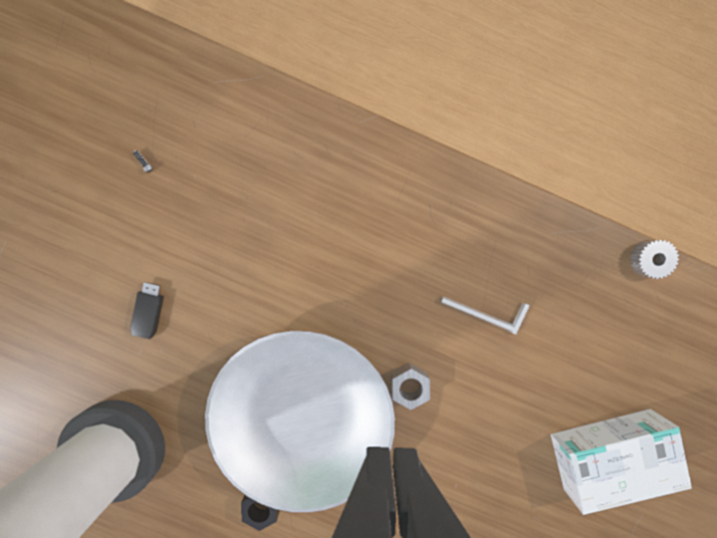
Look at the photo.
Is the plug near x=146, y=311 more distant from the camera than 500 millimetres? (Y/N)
N
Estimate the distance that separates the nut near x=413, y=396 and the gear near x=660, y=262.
roughly 241 millimetres
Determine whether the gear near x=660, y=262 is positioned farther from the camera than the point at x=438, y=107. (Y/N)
N
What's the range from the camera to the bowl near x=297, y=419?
roughly 355 millimetres
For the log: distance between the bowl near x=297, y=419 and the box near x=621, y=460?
roughly 279 millimetres
